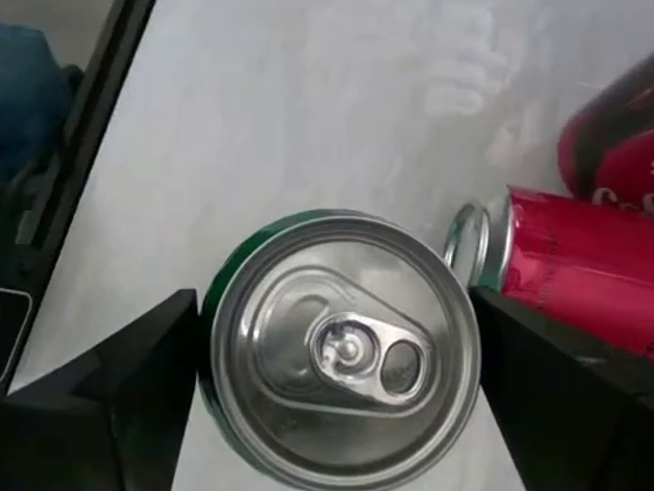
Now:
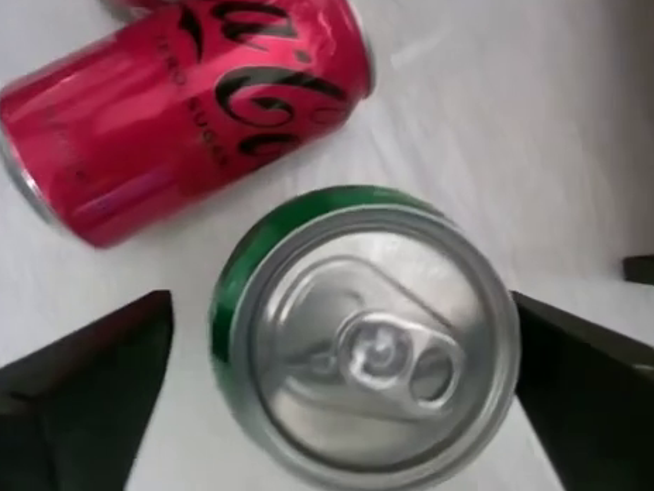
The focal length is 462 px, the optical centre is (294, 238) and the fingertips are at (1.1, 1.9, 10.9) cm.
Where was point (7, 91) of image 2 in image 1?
[523, 195]
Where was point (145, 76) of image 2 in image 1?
[645, 271]
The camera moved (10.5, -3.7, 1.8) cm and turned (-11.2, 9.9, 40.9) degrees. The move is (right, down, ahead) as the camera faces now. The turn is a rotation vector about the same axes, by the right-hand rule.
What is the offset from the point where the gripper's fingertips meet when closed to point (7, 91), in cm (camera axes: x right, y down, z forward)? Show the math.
Match in image 1: (523, 195)
Lens distortion: small
Corrected for the turn = (523, 195) rotated by (11.2, -9.9, -40.9) degrees = (334, -3)
Disparity in x = 334 - 7 = 327 px
Pixels from centre = 334 - 294 = 40 px
Depth = (focal length · move right - pixels from centre · move ahead) / disparity = (462 · 10.5 - 40 · 1.8) / 327 = (4851 - 72) / 327 = 4779 / 327 = 14.6 cm
Right of the camera = (x - centre x) · depth / focal length = (7 - 294) · 14.6 / 462 = -9.1 cm
Down from the camera = (y - centre y) · depth / focal length = (91 - 238) · 14.6 / 462 = -4.6 cm
Offset = (right, down, depth) - fingertips = (-9.1, -4.6, 14.6) - (1.1, 1.9, 10.9) = (-10.2, -6.5, 3.7) cm
Between the fingers? no
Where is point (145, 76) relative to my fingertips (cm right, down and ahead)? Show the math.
Match in image 1: (645, 271)
Lens distortion: small
Corrected for the turn = (645, 271) rotated by (11.2, -9.9, -40.9) degrees = (464, -12)
Disparity in x = 464 - 145 = 319 px
Pixels from centre = 464 - 294 = 170 px
Depth = (focal length · move right - pixels from centre · move ahead) / disparity = (462 · 10.5 - 170 · 1.8) / 319 = (4851 - 306) / 319 = 4545 / 319 = 14.2 cm
Right of the camera = (x - centre x) · depth / focal length = (145 - 294) · 14.2 / 462 = -4.6 cm
Down from the camera = (y - centre y) · depth / focal length = (76 - 238) · 14.2 / 462 = -5.0 cm
Offset = (right, down, depth) - fingertips = (-4.6, -5.0, 14.2) - (1.1, 1.9, 10.9) = (-5.7, -6.9, 3.3) cm
Between the fingers? no
